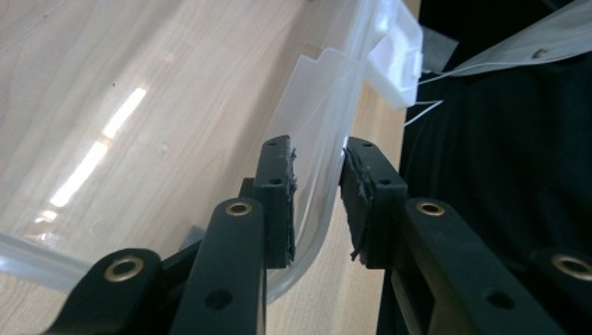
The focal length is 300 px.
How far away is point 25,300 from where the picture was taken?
0.134 m

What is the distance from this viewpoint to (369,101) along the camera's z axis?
25.0 cm

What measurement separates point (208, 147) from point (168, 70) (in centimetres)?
6.3

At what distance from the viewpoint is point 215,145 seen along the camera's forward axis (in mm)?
192

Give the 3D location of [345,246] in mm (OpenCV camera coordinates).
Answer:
(31, 49, 191)

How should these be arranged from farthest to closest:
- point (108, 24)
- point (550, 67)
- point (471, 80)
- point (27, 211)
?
point (471, 80) → point (550, 67) → point (108, 24) → point (27, 211)

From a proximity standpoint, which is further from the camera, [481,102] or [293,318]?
[481,102]

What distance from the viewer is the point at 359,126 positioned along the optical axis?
236mm

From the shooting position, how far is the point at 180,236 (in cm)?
16.4

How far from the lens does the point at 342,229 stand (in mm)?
195

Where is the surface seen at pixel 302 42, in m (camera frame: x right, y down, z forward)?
(0.005, -0.105, 0.254)

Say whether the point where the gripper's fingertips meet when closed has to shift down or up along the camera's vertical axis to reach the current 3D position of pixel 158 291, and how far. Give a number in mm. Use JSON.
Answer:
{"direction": "down", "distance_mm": 16}

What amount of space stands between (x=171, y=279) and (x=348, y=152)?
67 mm

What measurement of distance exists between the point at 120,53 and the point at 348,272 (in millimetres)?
203

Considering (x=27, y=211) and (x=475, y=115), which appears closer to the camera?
(x=27, y=211)

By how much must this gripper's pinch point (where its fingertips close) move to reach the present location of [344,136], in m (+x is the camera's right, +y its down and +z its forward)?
(0.008, -0.019, 0.000)

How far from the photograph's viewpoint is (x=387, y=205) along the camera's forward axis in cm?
8.0

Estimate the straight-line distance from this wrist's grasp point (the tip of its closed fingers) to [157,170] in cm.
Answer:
10.9

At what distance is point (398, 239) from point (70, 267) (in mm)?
148

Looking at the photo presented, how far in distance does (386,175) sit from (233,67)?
17.1 cm

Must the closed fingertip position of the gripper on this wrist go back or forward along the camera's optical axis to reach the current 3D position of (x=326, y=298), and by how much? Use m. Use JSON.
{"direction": "forward", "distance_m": 0.061}

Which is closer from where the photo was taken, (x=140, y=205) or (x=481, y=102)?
(x=140, y=205)

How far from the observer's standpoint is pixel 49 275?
5.39 inches

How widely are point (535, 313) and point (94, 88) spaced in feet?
0.727

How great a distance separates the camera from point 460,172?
245 mm

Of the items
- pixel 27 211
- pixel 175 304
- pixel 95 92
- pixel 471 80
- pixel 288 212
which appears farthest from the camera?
pixel 471 80

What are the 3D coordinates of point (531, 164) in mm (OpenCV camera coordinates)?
(168, -3, 214)
